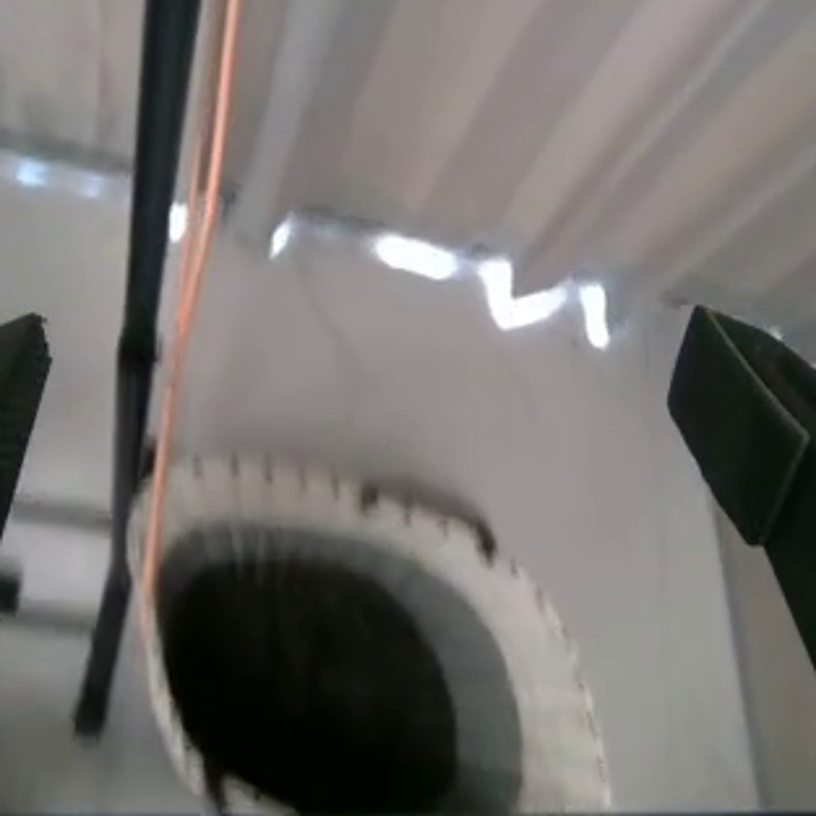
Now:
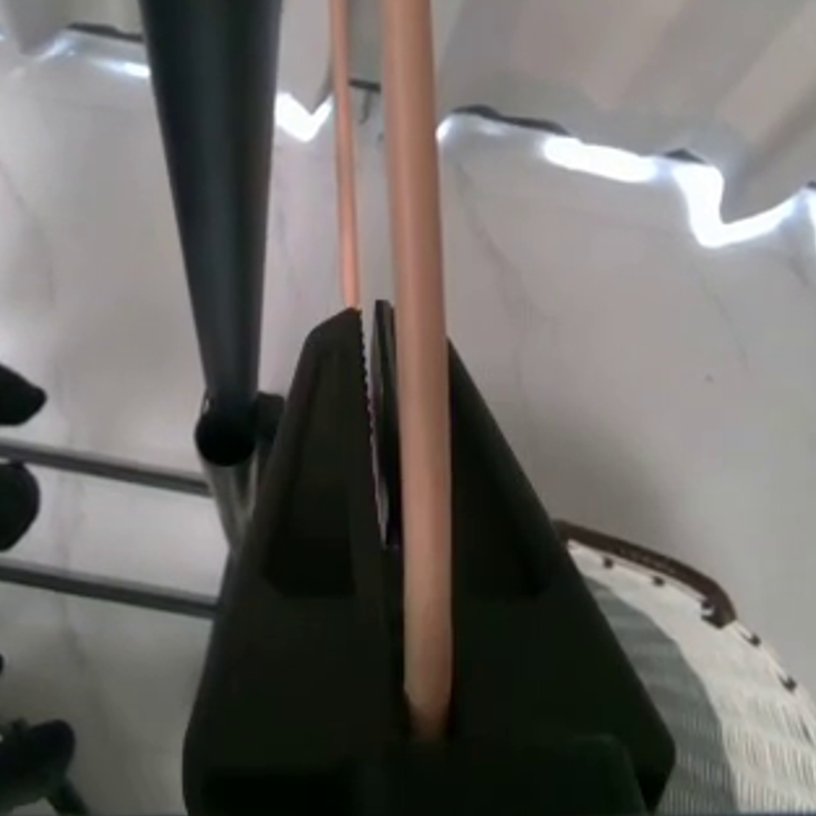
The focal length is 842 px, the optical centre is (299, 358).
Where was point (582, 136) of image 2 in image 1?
[402, 232]
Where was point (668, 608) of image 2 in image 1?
[453, 551]
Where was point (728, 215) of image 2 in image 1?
[517, 294]
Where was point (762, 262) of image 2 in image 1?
[547, 341]
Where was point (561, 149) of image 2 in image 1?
[386, 247]
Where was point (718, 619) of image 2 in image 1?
[489, 557]
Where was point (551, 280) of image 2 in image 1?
[379, 349]
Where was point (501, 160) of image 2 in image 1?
[338, 253]
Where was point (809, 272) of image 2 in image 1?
[582, 347]
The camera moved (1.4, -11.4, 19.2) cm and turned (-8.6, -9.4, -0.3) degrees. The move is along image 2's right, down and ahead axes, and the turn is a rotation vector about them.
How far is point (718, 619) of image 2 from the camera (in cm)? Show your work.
Same point in image 1: (489, 557)
Lens distortion: small
Without the rotation = (489, 557) rotated by (8.6, 9.4, 0.3) degrees = (634, 435)
Disparity in y = 435 - 619 = -184 px
Pixels from centre = 435 - 358 = 77 px
Depth = (focal length × move down - pixels from centre × move ahead) / disparity = (842 × (-11.4) - 77 × 19.2) / (-184) = (-9598.8 - 1478.4) / (-184) = -11077.2 / (-184) = 60.2 cm
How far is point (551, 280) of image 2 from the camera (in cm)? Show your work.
Same point in image 1: (379, 349)
Lens distortion: small
Without the rotation = (379, 349) rotated by (8.6, 9.4, 0.3) degrees = (525, 220)
Disparity in y = 220 - 280 = -60 px
Pixels from centre = 220 - 358 = -138 px
Depth = (focal length × move down - pixels from centre × move ahead) / disparity = (842 × (-11.4) - (-138) × 19.2) / (-60) = (-9598.8 - (-2649.6)) / (-60) = -6949.2 / (-60) = 115.8 cm
